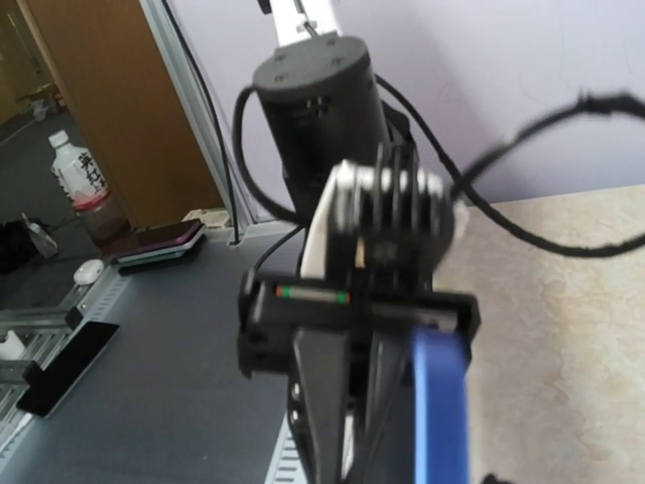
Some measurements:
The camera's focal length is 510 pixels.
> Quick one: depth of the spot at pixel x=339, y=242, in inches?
It's 5.7 inches away.
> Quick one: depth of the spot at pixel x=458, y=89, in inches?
It's 25.4 inches away.
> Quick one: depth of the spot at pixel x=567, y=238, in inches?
It's 22.6 inches away.
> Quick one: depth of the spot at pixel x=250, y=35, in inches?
It's 25.7 inches away.
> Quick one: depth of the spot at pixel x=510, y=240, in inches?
It's 23.7 inches away.
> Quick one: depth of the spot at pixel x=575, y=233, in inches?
It's 22.7 inches away.
